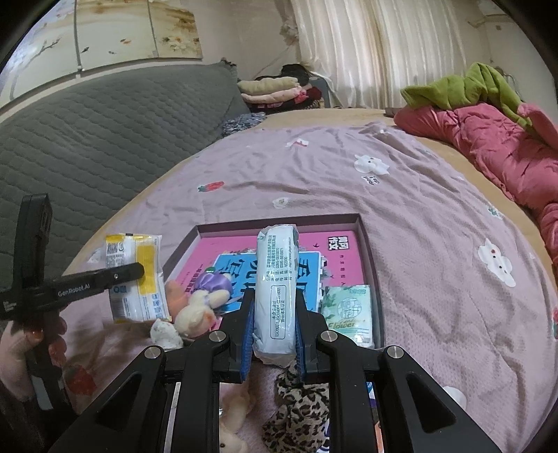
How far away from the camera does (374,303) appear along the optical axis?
0.20 meters

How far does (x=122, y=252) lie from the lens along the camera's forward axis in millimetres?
204

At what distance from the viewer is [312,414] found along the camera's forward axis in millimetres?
122

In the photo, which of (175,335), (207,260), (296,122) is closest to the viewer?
(175,335)

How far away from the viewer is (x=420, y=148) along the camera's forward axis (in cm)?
53.1

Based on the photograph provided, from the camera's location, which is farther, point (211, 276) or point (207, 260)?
point (207, 260)

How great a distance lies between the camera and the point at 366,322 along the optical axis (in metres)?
0.18

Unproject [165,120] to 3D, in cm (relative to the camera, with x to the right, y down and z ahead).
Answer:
(-52.5, -56.8, 81.9)

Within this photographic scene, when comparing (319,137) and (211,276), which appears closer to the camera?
(211,276)

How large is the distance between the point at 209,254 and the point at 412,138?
822 mm

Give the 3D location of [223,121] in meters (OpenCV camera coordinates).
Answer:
(-0.348, -0.788, 1.265)

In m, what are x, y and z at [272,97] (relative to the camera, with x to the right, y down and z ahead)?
(-0.022, -1.192, 1.525)

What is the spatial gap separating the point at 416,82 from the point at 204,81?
7.982ft

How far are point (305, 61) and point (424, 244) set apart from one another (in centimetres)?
272.3

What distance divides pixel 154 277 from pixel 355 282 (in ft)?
0.80

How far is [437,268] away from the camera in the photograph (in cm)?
23.5

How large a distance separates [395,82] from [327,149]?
7.697 feet

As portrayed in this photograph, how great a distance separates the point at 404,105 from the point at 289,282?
2.94 m

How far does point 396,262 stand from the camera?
0.861ft

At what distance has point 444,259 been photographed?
0.24 metres

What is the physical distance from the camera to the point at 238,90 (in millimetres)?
1446

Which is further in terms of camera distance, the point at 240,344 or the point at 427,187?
the point at 427,187

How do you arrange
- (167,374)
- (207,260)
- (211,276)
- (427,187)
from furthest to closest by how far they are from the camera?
(427,187)
(207,260)
(211,276)
(167,374)
